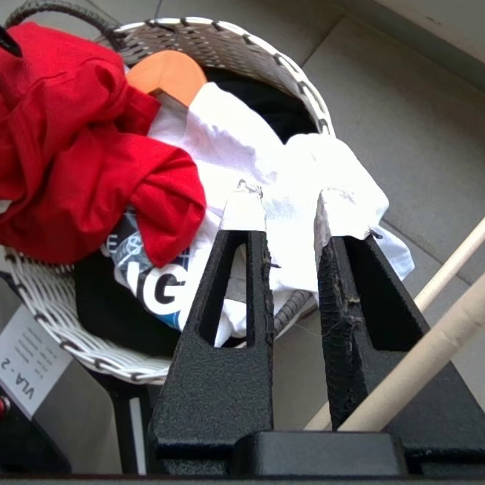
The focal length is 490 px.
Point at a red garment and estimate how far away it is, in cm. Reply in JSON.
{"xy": [50, 118], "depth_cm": 39.9}
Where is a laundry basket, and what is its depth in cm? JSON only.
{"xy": [215, 41], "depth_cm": 47.9}
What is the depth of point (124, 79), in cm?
43.9
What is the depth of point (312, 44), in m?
0.787
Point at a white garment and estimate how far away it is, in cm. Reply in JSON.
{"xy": [219, 131], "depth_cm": 42.8}
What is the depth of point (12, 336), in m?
0.581
